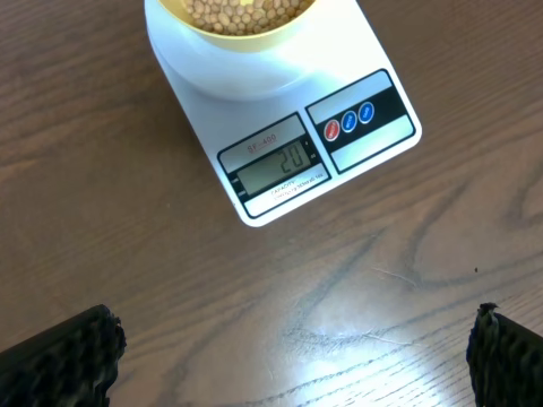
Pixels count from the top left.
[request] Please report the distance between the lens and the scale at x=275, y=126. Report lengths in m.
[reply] Its depth is about 0.268 meters.
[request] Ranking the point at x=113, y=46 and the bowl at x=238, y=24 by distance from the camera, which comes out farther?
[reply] It's the point at x=113, y=46.
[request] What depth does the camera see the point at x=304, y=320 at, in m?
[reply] Close to 0.280 meters.
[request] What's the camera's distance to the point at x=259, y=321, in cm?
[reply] I'd say 28.2 centimeters.
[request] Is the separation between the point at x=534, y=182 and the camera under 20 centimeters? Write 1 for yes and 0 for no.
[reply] 0
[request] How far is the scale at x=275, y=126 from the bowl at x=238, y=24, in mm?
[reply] ~71 millimeters
